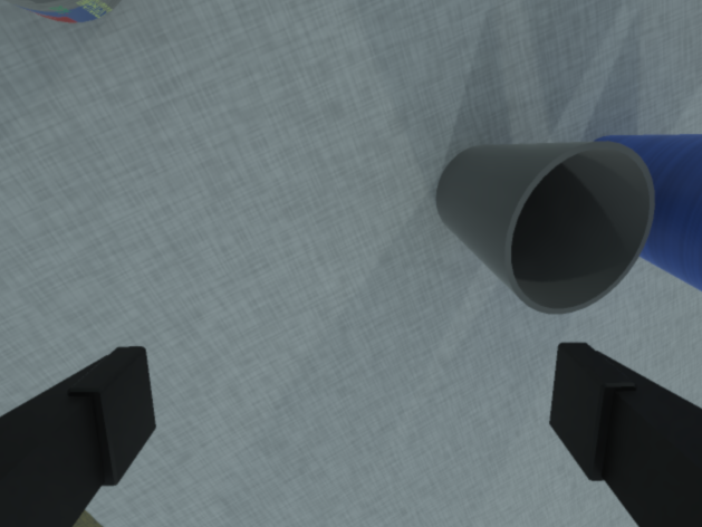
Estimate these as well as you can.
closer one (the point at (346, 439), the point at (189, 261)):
The point at (189, 261).
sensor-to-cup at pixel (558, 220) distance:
256 mm.
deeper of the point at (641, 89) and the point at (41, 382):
The point at (641, 89).
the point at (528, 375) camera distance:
350 mm.
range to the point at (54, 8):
150 mm.
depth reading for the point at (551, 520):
430 mm.
